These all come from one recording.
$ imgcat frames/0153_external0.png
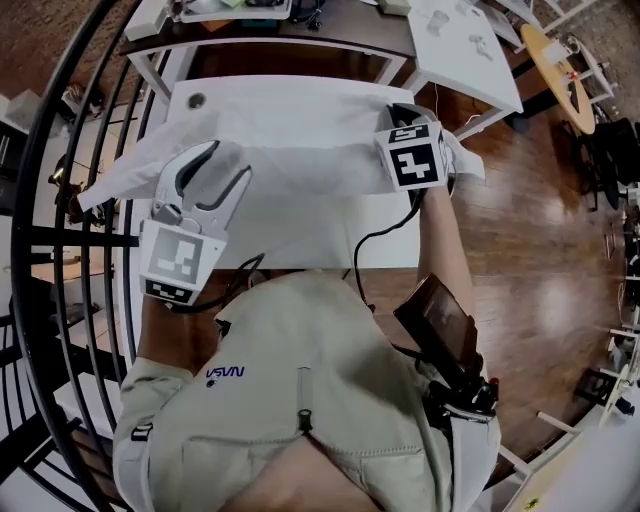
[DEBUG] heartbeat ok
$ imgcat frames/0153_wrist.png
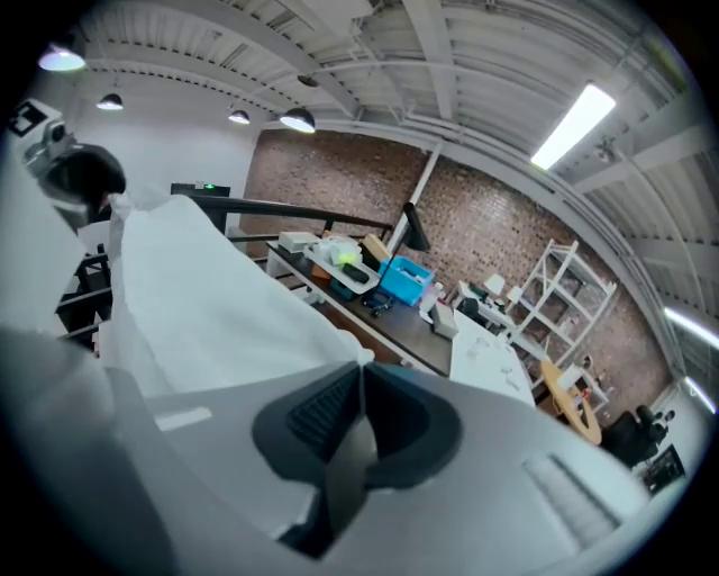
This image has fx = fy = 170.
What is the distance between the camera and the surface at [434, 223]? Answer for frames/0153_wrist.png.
2.46 m

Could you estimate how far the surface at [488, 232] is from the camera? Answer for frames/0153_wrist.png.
2.09 m

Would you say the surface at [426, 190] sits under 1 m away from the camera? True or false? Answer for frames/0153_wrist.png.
false

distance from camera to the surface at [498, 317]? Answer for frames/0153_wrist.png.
1.64 m

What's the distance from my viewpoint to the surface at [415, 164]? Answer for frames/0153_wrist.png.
2.40 m

